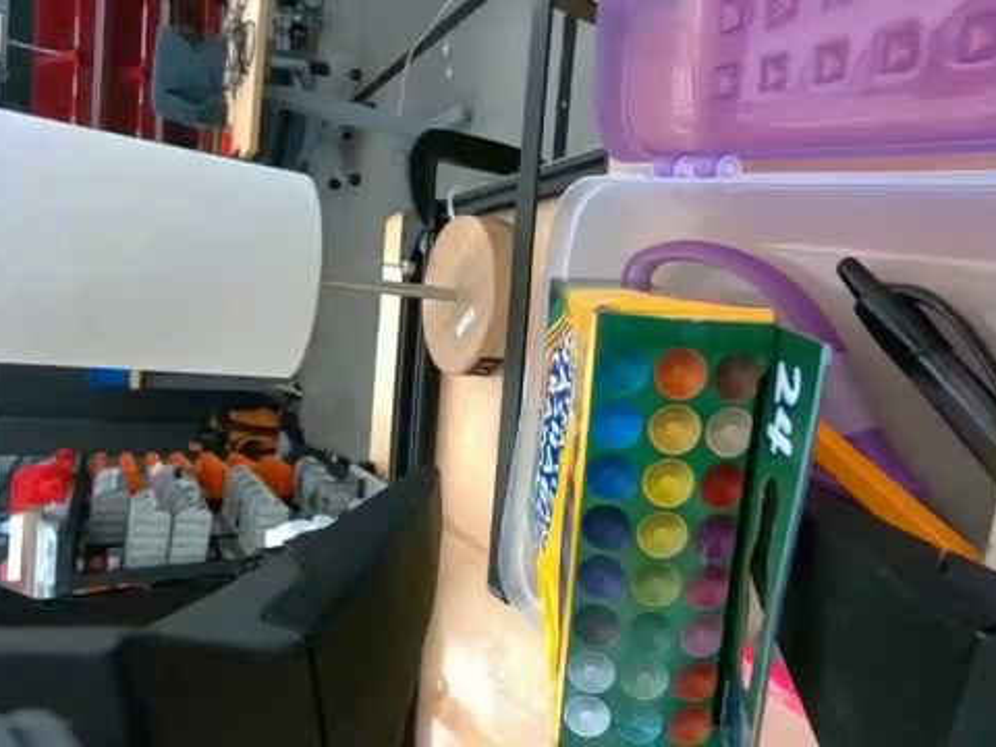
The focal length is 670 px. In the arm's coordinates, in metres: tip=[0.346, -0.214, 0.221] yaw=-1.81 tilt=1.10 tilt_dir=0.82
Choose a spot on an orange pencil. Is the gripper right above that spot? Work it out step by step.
Orange pencil: at (895, 499)
Where the gripper would land: (824, 481)
Offset right in the picture ≈ 0.014 m
Offset up in the picture ≈ -0.003 m
Picture right, in the arm's axes = (cos(yaw), sin(yaw)) = (cos(-1.81), sin(-1.81)) = (-0.237, -0.972)
Picture up, in the arm's axes = (-sin(yaw), cos(yaw)) = (0.972, -0.237)
Move = offset right * picture right + offset up * picture up = 0.014 * (-0.237, -0.972) + (-0.003) * (0.972, -0.237) = (-0.006, -0.013) m
Target = tip + move = (0.346, -0.214) + (-0.006, -0.013) = (0.340, -0.227) m
Distance to move = sqrt((-0.006)^2 + (-0.013)^2) = 0.014 m
Lined up (within 0.02 m)? 0.014 < 0.02, so yes
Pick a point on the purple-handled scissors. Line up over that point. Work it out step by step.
Purple-handled scissors: at (739, 281)
Where the gripper would land: (824, 481)
Offset right in the picture ≈ -0.025 m
Offset up in the picture ≈ 0.047 m
Picture right, in the arm's axes = (cos(yaw), sin(yaw)) = (cos(-1.81), sin(-1.81)) = (-0.237, -0.972)
Picture up, in the arm's axes = (-sin(yaw), cos(yaw)) = (0.972, -0.237)
Move = offset right * picture right + offset up * picture up = -0.025 * (-0.237, -0.972) + 0.047 * (0.972, -0.237) = (0.052, 0.013) m
Target = tip + move = (0.346, -0.214) + (0.052, 0.013) = (0.398, -0.201) m
Distance to move = sqrt(0.052^2 + 0.013^2) = 0.054 m
Lined up to begin with (within 0.02 m)? 0.054 >= 0.02, so no
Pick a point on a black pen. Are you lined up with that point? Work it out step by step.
Black pen: at (926, 341)
Where the gripper would land: (824, 481)
Offset right in the picture ≈ 0.018 m
Offset up in the picture ≈ 0.027 m
Picture right, in the arm's axes = (cos(yaw), sin(yaw)) = (cos(-1.81), sin(-1.81)) = (-0.237, -0.972)
Picture up, in the arm's axes = (-sin(yaw), cos(yaw)) = (0.972, -0.237)
Move = offset right * picture right + offset up * picture up = 0.018 * (-0.237, -0.972) + 0.027 * (0.972, -0.237) = (0.022, -0.024) m
Target = tip + move = (0.346, -0.214) + (0.022, -0.024) = (0.368, -0.238) m
Distance to move = sqrt(0.022^2 + (-0.024)^2) = 0.033 m
Lined up (within 0.02 m)? 0.033 >= 0.02, so no
